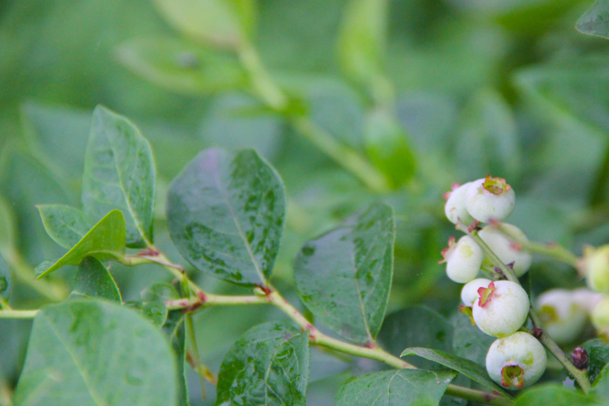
Question: How far into the scene is the unripe blueberry seen at 517,360, counting from the camera, in mm?
Answer: 138 mm

Question: Could you tell me how far apart the unripe blueberry seen at 517,360 and the green leaf seen at 96,373 really are, in mm?
Answer: 79 mm

Question: Work out how far pixel 368,257 is from the berry stem seen at 535,318. In mm, please.
Answer: 42 mm

Question: depth of the green leaf seen at 96,373
In mm, please.
Answer: 130 mm

Question: What distance is the berry stem seen at 535,318 from the camera at, in mm?
Answer: 141 mm

Question: So how far away from us is pixel 368,257 in this picture, in mm?
Answer: 165 mm

